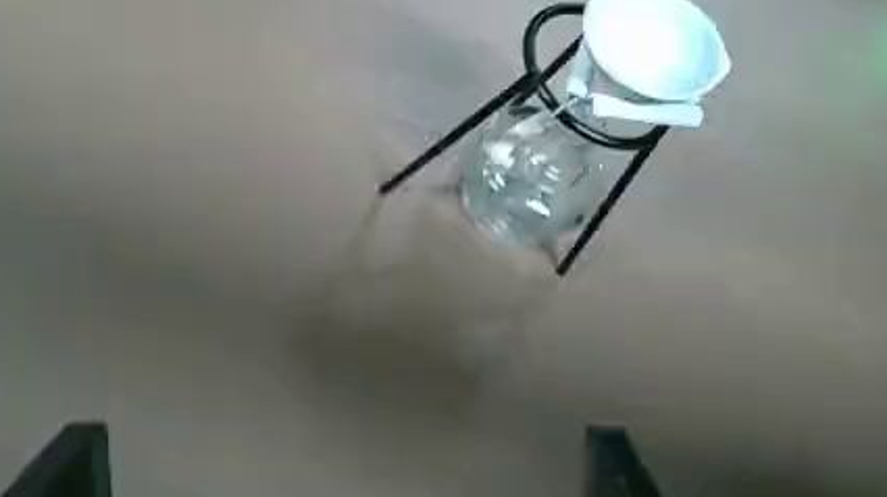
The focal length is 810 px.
Along the tool axis, the crucible @ 656,40 sits beyond the tool tip by 21.7 centimetres.
To line the gripper up with the alcohol lamp @ 529,179 in its own frame, it must move 1.0 centimetres up.
The remaining forward travel before the fingers are even with the tripod @ 611,200 is 26.8 centimetres.
The in-plane displacement between the gripper axis and the crucible @ 656,40 amounts to 12.1 centimetres to the right and 8.4 centimetres up.
Laterally, the tripod @ 611,200 lies away from the gripper tips by 11.6 centimetres to the right.
The gap from the gripper tips to the clay triangle @ 644,111 is around 25.0 centimetres.
Relative to the end effector, the alcohol lamp @ 529,179 falls on the right.
